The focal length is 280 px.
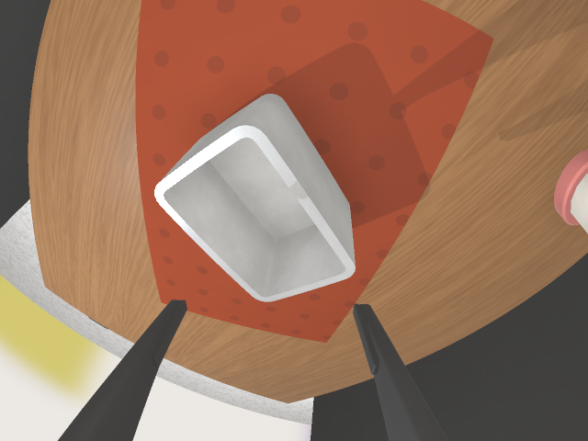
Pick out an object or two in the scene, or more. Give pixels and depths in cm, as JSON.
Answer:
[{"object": "bin", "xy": [261, 205], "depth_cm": 25.9}]

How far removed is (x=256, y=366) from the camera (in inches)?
20.02

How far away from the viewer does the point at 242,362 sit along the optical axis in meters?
0.51

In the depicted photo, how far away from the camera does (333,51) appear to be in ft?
0.57

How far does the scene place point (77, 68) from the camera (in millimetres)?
183

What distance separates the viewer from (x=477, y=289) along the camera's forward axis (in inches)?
12.30

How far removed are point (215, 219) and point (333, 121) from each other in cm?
11.9

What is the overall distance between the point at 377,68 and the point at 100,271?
1.512ft

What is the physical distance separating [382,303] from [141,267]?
12.90 inches

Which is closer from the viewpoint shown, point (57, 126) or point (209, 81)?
point (209, 81)

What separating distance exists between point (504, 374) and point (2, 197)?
3.708 ft

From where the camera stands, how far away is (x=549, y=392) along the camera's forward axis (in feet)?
0.84

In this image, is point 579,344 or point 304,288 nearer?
point 304,288

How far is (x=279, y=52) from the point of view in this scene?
177mm

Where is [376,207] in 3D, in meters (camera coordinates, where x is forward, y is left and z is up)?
(0.251, -0.075, 0.012)

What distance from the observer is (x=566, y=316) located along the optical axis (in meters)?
0.30

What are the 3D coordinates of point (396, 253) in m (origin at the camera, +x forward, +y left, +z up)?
(0.284, -0.108, -0.035)

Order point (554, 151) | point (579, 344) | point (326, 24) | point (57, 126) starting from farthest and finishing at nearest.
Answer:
point (579, 344), point (57, 126), point (554, 151), point (326, 24)
